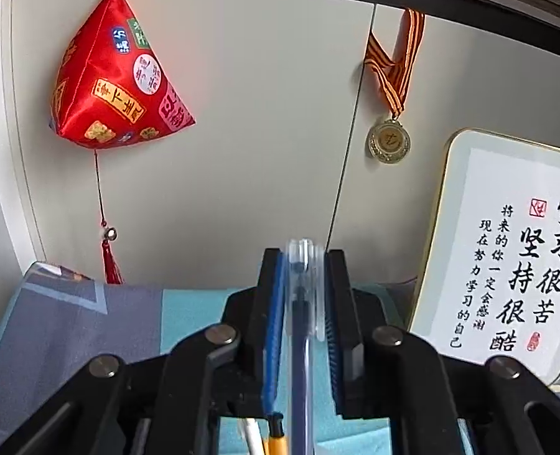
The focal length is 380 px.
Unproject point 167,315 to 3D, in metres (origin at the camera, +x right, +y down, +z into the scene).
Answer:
(-0.114, 0.092, 0.372)

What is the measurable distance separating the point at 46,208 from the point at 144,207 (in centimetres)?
18.3

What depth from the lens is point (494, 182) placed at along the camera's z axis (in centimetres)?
28.6

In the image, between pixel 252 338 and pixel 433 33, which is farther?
pixel 433 33

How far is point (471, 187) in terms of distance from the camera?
0.949ft

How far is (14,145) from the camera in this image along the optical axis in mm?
489

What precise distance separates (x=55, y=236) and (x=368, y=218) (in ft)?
1.813

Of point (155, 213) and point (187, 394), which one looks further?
point (155, 213)

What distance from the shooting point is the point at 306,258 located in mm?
125

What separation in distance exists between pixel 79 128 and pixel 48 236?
0.362m

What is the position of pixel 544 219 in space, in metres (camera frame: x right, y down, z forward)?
(0.236, 0.002, 0.284)

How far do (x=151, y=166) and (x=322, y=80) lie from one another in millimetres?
277

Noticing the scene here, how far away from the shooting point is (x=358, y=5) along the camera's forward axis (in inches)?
17.17

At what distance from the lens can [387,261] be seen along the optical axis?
70.3 centimetres

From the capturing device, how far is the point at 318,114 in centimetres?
52.2

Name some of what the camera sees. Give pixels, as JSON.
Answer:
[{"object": "clear pen", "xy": [301, 388]}]

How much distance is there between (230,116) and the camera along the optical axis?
50.8 centimetres

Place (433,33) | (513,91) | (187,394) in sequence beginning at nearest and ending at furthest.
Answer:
1. (187,394)
2. (433,33)
3. (513,91)
